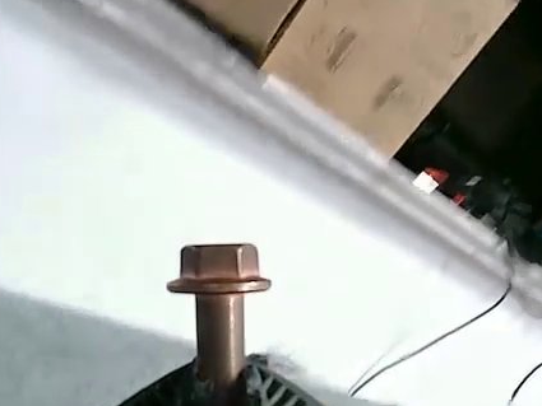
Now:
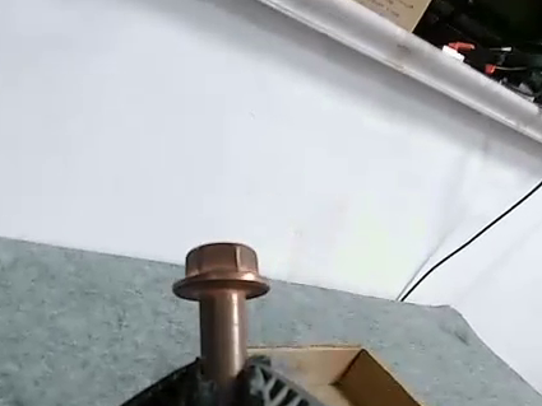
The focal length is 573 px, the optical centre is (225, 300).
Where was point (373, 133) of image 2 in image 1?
[345, 237]
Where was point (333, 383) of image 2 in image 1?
out of view
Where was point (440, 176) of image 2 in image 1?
[401, 285]
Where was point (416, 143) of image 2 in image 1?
[383, 252]
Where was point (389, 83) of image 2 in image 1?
[365, 196]
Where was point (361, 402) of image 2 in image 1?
out of view
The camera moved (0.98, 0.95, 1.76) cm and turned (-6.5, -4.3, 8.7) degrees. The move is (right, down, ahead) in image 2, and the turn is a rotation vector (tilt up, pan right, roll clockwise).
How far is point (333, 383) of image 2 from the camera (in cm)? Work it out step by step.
In image 1: out of view, so can't triangulate
Depth by eye ≈ 45.9 cm
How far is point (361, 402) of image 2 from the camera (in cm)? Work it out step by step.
In image 1: out of view, so can't triangulate
Depth by eye ≈ 44.4 cm
